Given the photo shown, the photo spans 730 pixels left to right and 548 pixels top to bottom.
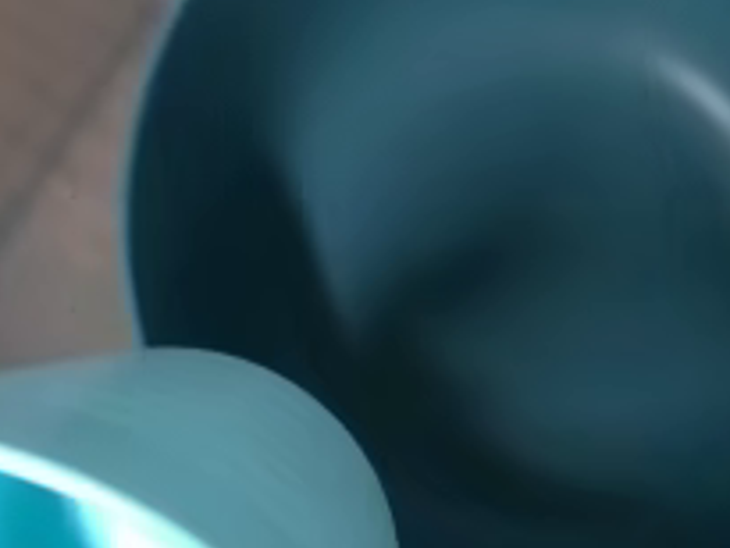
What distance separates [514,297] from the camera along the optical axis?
0.28 metres

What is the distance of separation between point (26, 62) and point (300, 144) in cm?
10.1

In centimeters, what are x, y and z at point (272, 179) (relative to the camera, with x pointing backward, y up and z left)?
(-25.8, 2.0, 2.0)

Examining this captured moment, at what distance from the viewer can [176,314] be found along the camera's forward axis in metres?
0.22

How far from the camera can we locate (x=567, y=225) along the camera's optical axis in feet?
0.91

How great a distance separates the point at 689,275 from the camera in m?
0.27

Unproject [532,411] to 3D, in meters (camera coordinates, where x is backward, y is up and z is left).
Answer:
(-0.271, -0.033, -0.040)

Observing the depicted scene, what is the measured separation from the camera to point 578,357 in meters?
0.27

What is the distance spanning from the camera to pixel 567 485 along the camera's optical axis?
10.40 inches

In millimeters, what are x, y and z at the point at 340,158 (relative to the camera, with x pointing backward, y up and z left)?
(-272, 26, 5)

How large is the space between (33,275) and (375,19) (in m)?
0.12

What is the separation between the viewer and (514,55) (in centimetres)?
27.5

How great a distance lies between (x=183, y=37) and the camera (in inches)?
8.71

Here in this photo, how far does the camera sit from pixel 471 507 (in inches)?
10.16
